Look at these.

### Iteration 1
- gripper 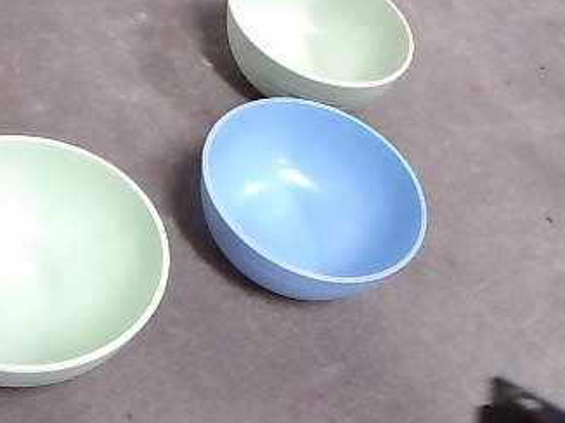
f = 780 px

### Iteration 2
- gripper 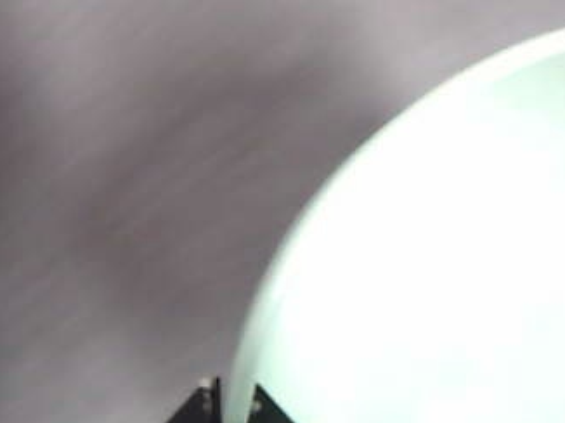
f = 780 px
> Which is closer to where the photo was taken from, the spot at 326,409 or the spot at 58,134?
spot at 326,409
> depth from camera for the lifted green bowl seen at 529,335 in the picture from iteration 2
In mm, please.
159
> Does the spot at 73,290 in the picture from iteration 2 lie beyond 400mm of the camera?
no
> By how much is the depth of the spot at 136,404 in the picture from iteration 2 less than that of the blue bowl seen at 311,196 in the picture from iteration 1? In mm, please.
261
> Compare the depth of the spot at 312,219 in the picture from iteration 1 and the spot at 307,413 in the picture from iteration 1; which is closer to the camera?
spot at 307,413 in the picture from iteration 1
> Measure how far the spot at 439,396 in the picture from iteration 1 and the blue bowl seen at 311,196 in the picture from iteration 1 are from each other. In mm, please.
148
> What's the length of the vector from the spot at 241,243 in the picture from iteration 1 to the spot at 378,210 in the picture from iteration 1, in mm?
110
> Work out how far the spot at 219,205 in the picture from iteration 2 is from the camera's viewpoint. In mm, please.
285
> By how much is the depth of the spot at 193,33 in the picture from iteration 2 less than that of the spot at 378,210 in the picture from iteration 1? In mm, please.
190
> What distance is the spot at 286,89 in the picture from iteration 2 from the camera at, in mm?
310
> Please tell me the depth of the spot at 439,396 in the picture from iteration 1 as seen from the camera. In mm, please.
461
